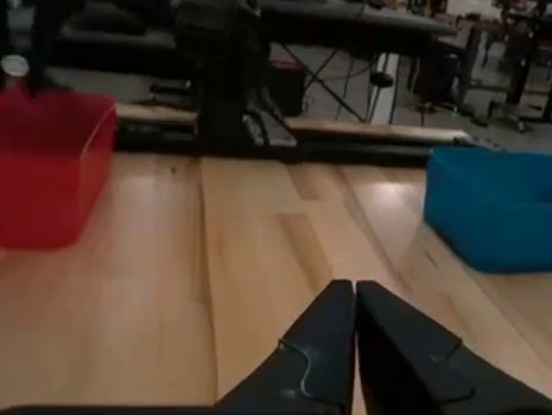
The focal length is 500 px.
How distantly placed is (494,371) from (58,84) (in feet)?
1.687

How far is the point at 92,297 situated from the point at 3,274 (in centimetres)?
6.4

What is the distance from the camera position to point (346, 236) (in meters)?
0.428

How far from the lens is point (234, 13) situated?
1.640 ft

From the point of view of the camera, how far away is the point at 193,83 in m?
0.566

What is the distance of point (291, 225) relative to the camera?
17.13 inches

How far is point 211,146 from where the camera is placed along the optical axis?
559mm

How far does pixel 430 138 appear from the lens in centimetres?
67.8

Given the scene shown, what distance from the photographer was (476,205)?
39.3 centimetres

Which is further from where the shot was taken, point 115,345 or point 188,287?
point 188,287

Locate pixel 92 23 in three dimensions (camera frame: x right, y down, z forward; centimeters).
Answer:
(-29.8, -29.9, 83.0)

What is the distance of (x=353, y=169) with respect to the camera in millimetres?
581

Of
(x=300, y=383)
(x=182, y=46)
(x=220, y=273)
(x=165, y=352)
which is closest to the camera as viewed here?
(x=300, y=383)

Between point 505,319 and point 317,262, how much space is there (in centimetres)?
14.3

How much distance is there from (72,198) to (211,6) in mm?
249

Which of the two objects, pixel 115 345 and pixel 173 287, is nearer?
pixel 115 345

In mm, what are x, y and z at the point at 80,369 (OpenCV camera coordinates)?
(-102, 85, 264)

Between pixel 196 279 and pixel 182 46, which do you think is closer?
pixel 196 279

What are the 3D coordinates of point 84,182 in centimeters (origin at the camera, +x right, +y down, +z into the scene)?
(-13.6, -1.7, 36.2)

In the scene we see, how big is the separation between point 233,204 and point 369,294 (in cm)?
37.1

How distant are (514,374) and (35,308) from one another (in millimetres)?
293

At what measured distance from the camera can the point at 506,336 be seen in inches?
12.75

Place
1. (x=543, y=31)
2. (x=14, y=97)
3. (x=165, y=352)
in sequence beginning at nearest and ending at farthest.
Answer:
(x=165, y=352) → (x=14, y=97) → (x=543, y=31)
